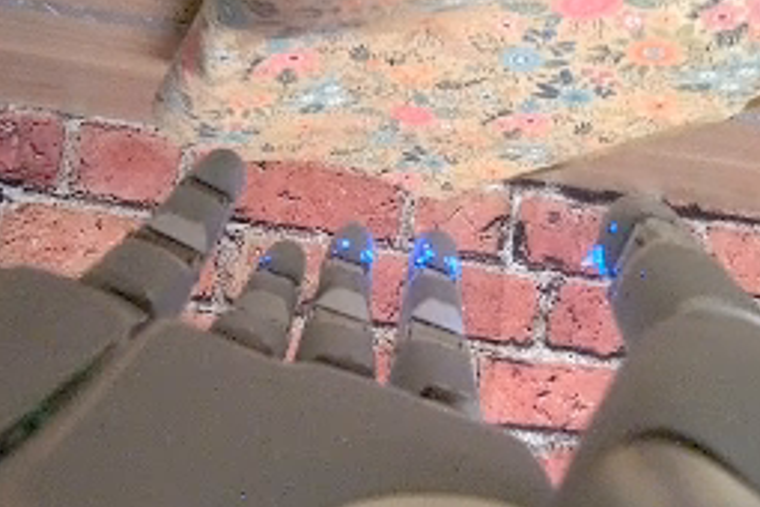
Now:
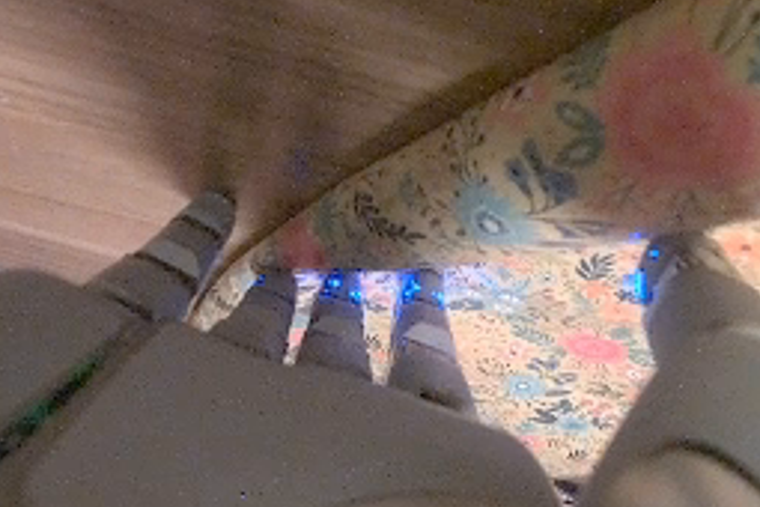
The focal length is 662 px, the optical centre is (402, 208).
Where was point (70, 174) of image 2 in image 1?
out of view
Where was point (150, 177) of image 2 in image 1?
out of view
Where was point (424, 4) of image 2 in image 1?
out of view
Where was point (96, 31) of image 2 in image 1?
out of view
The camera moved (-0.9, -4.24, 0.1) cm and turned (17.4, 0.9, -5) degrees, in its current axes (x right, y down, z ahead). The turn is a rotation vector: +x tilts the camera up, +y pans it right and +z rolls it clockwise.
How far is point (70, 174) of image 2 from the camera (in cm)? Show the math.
Match in image 1: out of view, so can't triangulate
Estimated depth ≈ 20.4 cm
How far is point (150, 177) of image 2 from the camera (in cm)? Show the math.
Match in image 1: out of view, so can't triangulate
Estimated depth ≈ 19.4 cm
